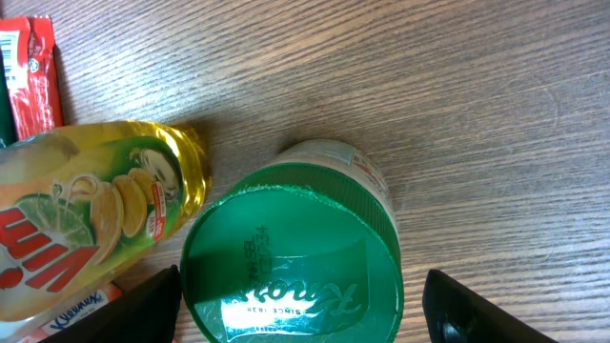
The distance between the lens and the green-lidded jar at x=290, y=272 is 84 mm.
Comparing how far point x=136, y=26 and point x=60, y=196 are from the camera, the farther is point x=136, y=26.
As the crow flies, the green-lidded jar at x=290, y=272 to point x=136, y=26 is 159 mm.
The camera's distance to point x=341, y=144 comes out to 147 mm.
Of the two, point x=277, y=281 and point x=167, y=25, the one nearest the camera is point x=277, y=281.
